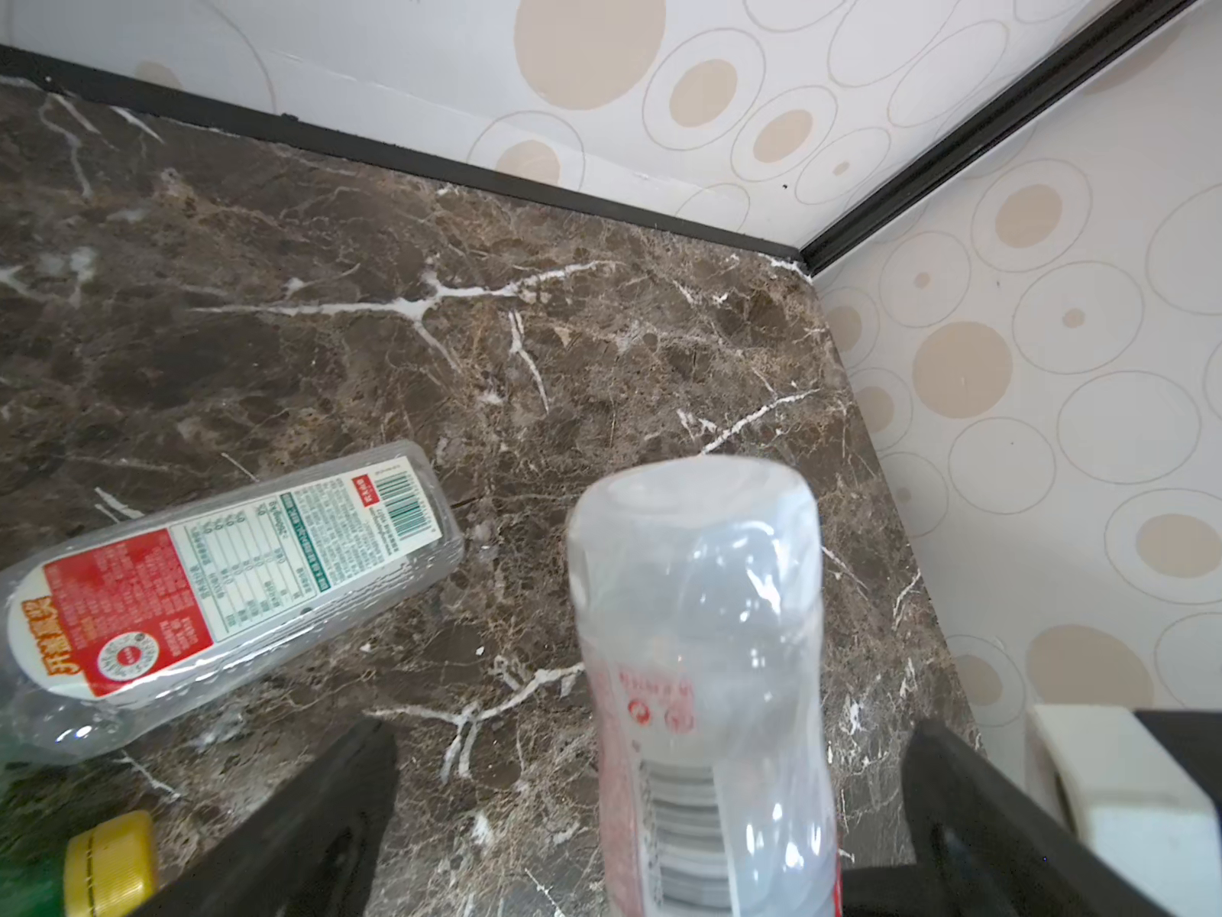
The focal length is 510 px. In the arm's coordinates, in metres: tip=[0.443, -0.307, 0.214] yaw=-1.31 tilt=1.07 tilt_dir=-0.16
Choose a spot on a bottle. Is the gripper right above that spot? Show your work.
Bottle: pixel (131, 622)
Going straight down, the gripper lands at: (387, 738)
Offset right in the picture ≈ -0.093 m
Offset up in the picture ≈ 0.030 m
Picture right, in the arm's axes = (cos(yaw), sin(yaw)) = (cos(-1.31), sin(-1.31)) = (0.258, -0.966)
Picture up, in the arm's axes = (-sin(yaw), cos(yaw)) = (0.966, 0.258)
Move = offset right × picture right + offset up × picture up = -0.093 × (0.258, -0.966) + 0.030 × (0.966, 0.258) = (0.005, 0.098) m
Target = tip + move = (0.443, -0.307) + (0.005, 0.098) = (0.448, -0.209) m
Distance to move = √(0.005² + 0.098²) = 0.098 m
Lined up (within 0.02 m)? 0.098 ≥ 0.02, so no
